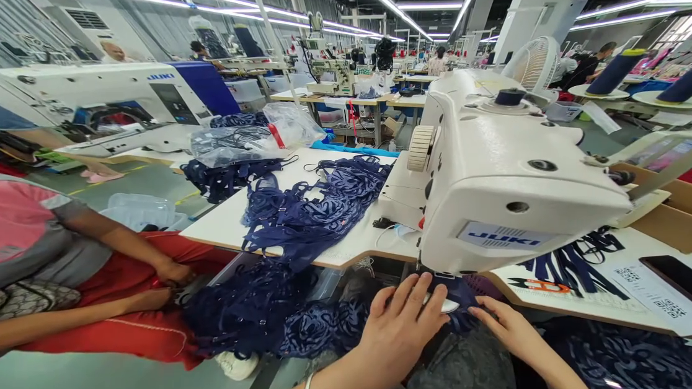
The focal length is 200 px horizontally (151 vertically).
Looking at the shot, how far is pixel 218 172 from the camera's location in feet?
2.531

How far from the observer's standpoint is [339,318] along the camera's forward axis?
46.2 centimetres

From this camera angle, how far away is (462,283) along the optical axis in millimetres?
244

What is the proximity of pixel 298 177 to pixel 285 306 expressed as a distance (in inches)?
21.24

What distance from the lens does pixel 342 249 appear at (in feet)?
1.491

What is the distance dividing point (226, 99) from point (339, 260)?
4.239 feet

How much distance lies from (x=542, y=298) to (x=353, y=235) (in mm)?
420

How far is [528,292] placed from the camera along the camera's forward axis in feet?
0.995

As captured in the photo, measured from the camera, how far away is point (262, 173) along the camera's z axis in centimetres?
73.9

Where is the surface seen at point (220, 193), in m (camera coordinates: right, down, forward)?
(-0.424, -0.002, 0.791)

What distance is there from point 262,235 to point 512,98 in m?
0.532

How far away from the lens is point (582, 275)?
0.303 meters

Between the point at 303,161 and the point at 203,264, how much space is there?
813 millimetres

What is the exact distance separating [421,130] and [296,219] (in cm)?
36.2

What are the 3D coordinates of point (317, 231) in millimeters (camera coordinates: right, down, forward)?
(-59, 109, 447)

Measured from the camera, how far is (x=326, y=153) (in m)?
0.830

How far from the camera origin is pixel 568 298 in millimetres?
283

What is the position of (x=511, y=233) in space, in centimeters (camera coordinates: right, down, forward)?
(9.9, 3.1, 9.9)
